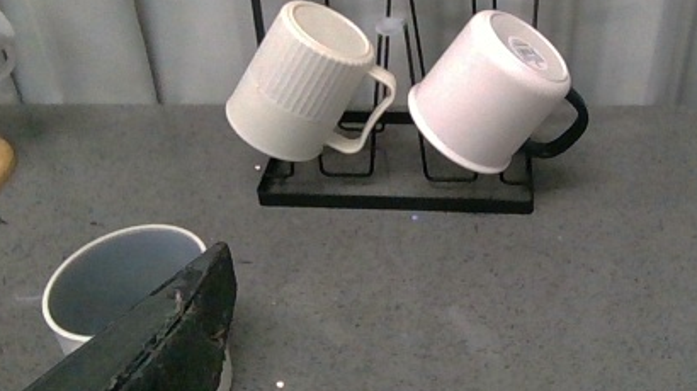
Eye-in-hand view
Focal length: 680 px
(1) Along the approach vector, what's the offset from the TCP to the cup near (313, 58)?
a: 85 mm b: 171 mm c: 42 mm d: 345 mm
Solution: d
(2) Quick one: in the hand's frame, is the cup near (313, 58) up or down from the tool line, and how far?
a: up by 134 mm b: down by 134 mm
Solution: b
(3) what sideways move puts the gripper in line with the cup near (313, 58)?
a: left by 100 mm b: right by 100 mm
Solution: a
